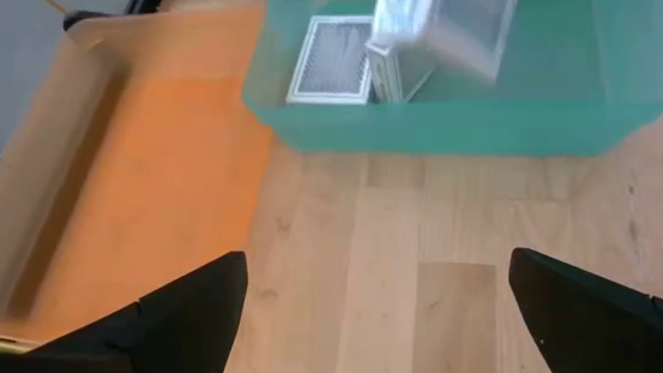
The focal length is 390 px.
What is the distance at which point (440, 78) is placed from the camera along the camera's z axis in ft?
0.982

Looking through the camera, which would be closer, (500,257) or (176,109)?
(500,257)

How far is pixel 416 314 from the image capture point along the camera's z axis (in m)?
0.237

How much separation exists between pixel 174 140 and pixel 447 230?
0.794ft

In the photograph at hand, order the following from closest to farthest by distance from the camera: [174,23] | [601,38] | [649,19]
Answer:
[649,19] → [601,38] → [174,23]

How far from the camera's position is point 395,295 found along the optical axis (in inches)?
9.64

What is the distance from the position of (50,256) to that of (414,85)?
0.316 meters

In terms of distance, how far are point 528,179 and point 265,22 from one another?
213mm

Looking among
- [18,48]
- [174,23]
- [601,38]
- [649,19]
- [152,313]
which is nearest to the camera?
[152,313]

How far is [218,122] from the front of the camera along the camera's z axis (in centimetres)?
33.9

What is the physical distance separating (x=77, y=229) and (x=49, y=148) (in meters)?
0.070

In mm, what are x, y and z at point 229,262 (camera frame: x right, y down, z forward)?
(-25, 19, 97)

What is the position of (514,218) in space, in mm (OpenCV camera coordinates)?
(118, 21, 246)

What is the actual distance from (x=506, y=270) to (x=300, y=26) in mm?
245

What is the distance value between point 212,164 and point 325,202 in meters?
0.105

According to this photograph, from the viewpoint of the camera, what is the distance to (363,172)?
0.286m

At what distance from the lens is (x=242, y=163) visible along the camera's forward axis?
314mm

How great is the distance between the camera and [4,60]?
1849 mm

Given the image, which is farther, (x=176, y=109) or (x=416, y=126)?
(x=176, y=109)

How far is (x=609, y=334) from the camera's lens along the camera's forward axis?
70mm

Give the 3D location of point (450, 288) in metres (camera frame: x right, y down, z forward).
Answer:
(0.074, 0.063, 0.239)

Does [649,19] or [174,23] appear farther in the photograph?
[174,23]

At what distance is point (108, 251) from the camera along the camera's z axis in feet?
1.023
